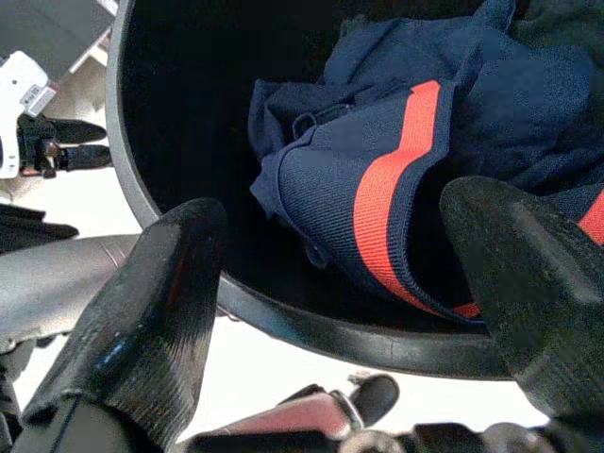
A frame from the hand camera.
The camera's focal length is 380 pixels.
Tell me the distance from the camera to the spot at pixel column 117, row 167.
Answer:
7.5 in
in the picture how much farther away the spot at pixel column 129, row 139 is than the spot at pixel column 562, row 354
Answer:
5.2 in
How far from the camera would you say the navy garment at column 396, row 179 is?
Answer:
4.6 in
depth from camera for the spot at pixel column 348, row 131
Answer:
7.5 in
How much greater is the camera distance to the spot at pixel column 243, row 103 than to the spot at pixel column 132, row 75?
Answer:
3.1 in
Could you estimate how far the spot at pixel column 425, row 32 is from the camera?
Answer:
11.7 in
